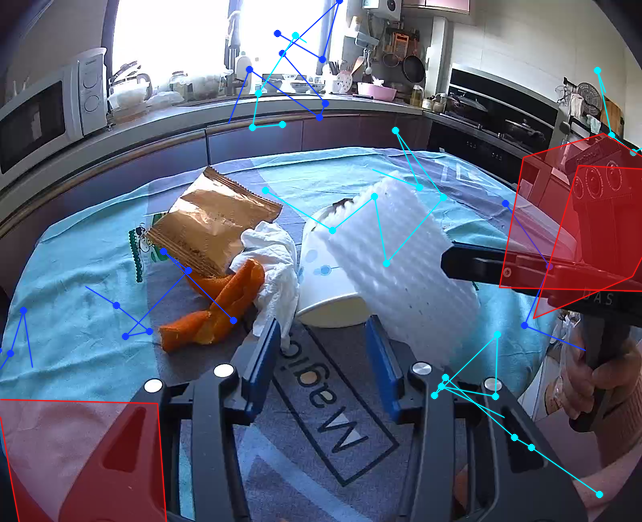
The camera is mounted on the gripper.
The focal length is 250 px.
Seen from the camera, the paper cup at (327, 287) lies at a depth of 14cm.
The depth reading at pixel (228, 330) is 14cm.
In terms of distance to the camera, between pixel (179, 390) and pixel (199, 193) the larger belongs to pixel (199, 193).
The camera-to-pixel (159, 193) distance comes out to 28cm.
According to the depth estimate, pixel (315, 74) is 134cm from the camera.
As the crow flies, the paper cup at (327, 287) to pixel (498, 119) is 182cm.
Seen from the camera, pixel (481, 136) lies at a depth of 113cm.
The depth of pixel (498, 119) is 114cm.
